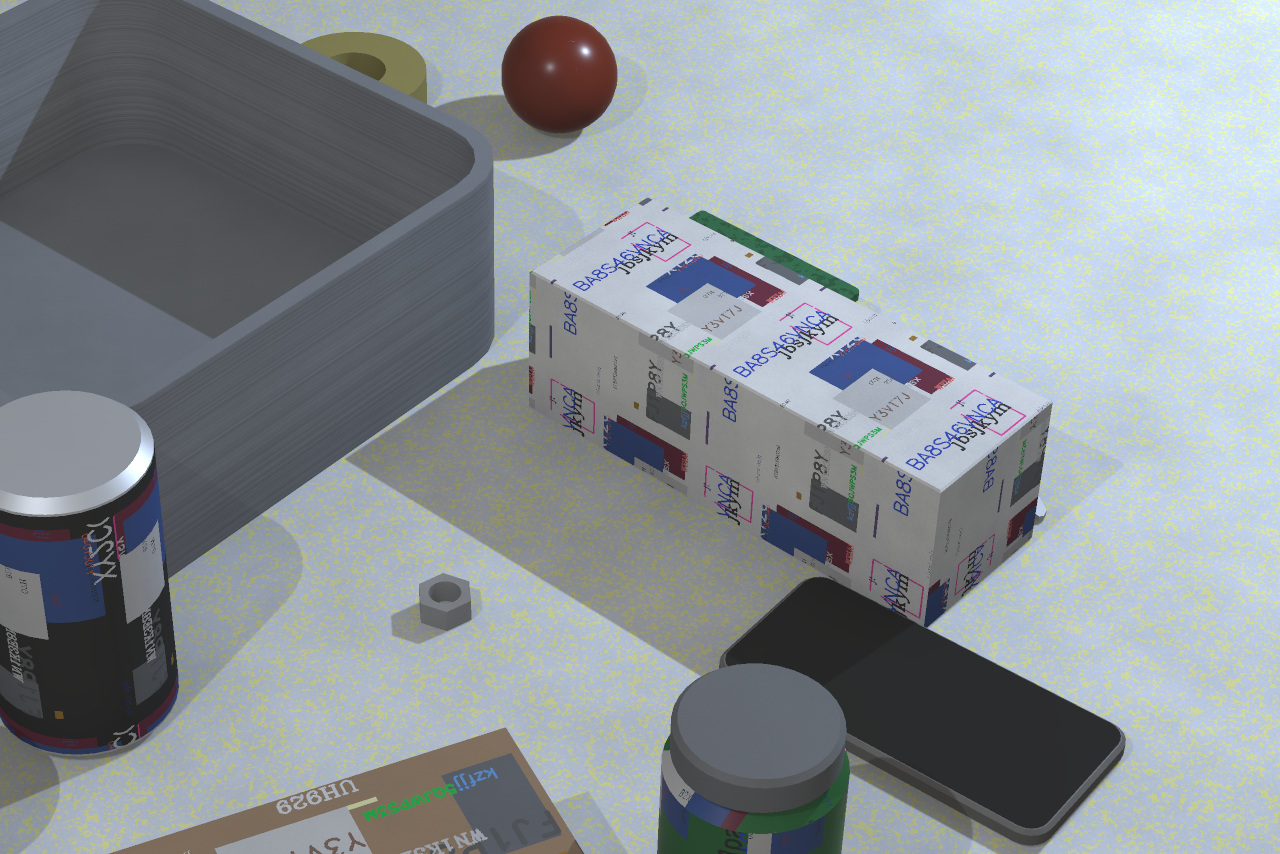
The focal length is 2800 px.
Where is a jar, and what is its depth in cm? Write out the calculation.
Position in the image: (754, 766)
Edge pixels: (662, 758), (847, 758)
Size in pixels = 847 - 662 = 185 px
Actual size ≈ 6.0 cm
Depth = focal length × actual size / size in pixels = 2800 × 6.0 / 185 = 90.8 cm
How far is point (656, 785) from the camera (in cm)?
100.5
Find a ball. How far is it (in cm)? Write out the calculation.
Position in the image: (559, 74)
Edge pixels: (559, 16), (559, 133)
Size in pixels = 133 - 16 = 117 px
Actual size ≈ 5.4 cm
Depth = focal length × actual size / size in pixels = 2800 × 5.4 / 117 = 129.2 cm
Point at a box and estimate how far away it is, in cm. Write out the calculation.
Position in the image: (787, 408)
Edge pixels: (529, 281), (1031, 536)
Size in pixels = √((1031 - 529)² + (536 - 281)²) = 563 px
Actual size ≈ 22.5 cm
Depth = focal length × actual size / size in pixels = 2800 × 22.5 / 563 = 111.9 cm
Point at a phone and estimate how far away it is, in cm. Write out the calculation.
Position in the image: (938, 710)
Edge pixels: (754, 624), (1087, 794)
Size in pixels = √((1087 - 754)² + (794 - 624)²) = 374 px
Actual size ≈ 14.3 cm
Depth = focal length × actual size / size in pixels = 2800 × 14.3 / 374 = 107.1 cm
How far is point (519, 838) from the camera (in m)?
0.895
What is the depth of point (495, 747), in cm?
92.6
